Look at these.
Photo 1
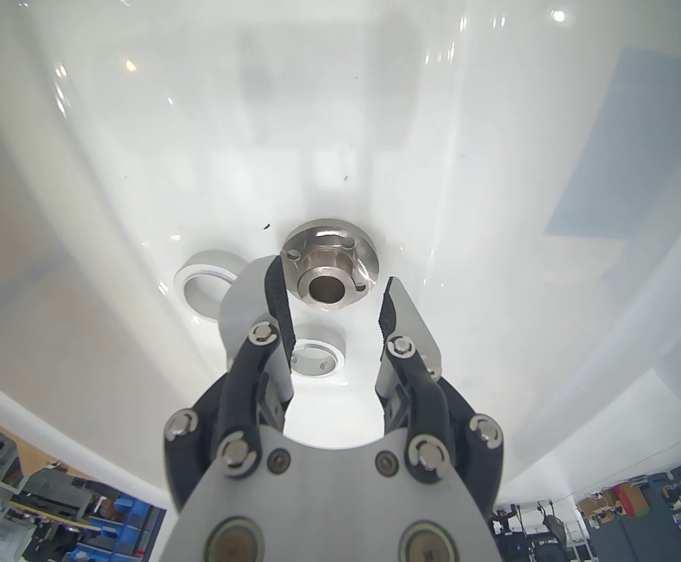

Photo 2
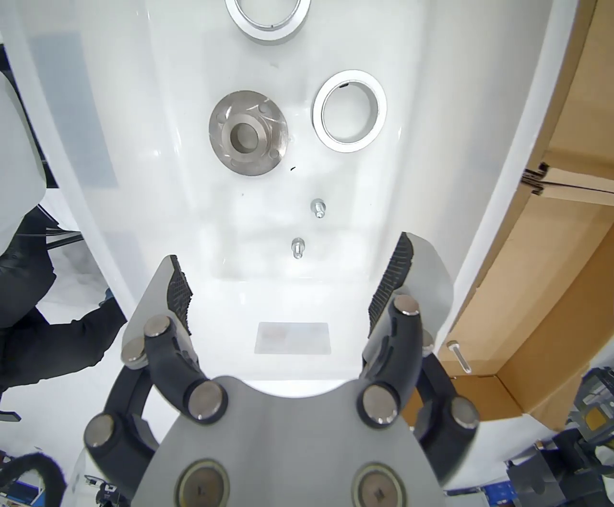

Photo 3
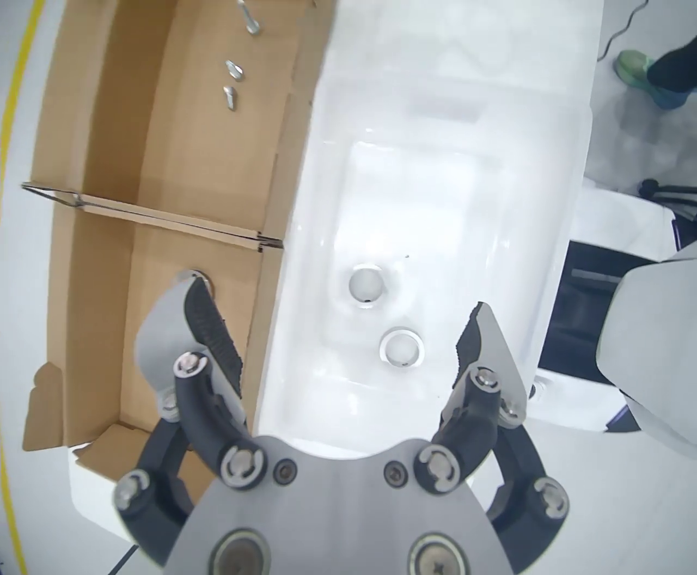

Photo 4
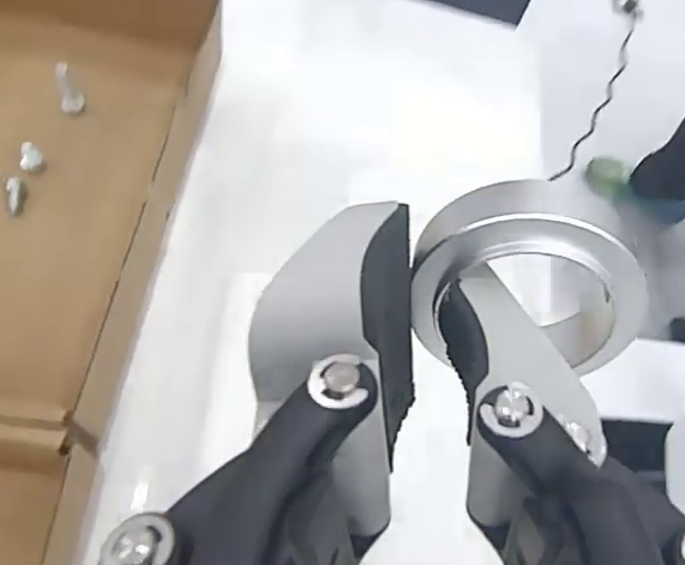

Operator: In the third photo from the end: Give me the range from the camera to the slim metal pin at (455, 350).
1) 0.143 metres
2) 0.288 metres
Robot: 2) 0.288 metres
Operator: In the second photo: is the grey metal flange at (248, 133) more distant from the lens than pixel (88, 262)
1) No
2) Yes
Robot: 1) No
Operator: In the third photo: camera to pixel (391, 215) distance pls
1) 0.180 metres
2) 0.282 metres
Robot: 2) 0.282 metres
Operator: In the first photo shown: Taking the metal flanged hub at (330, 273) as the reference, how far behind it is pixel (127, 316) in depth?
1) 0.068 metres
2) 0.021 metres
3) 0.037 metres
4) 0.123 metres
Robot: 1) 0.068 metres
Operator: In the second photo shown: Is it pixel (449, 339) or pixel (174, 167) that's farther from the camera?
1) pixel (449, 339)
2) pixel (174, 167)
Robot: 1) pixel (449, 339)
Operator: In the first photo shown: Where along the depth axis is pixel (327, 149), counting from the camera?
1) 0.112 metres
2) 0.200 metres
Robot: 1) 0.112 metres
